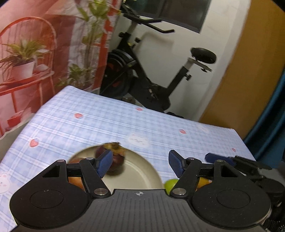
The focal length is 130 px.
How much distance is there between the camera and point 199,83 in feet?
3.873

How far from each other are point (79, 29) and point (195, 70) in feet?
3.434

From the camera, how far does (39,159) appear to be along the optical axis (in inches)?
8.33

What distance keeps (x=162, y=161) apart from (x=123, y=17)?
149.9 cm

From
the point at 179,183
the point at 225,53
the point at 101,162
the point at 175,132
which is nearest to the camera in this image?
the point at 179,183

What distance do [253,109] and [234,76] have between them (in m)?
0.223

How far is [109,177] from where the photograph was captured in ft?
0.786

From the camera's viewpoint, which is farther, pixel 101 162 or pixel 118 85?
pixel 118 85

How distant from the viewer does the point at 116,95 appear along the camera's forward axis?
127.4cm

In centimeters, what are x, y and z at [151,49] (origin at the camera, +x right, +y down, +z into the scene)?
(11.1, -71.5, 120.8)

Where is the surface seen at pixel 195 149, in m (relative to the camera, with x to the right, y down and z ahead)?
(0.180, 0.092, 0.396)

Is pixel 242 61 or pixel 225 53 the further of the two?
pixel 225 53

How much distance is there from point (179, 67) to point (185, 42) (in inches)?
10.32

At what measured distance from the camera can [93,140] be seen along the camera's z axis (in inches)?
12.20

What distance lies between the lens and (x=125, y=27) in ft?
3.825

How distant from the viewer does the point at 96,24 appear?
70.7cm

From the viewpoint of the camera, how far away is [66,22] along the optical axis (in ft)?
1.684

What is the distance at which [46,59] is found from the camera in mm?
550

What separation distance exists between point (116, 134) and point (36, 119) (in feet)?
0.776

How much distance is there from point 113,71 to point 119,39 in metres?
0.402

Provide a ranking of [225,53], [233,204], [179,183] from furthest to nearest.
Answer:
[225,53], [179,183], [233,204]

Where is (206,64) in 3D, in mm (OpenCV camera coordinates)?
(609, -517, 1038)

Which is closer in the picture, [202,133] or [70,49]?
[202,133]
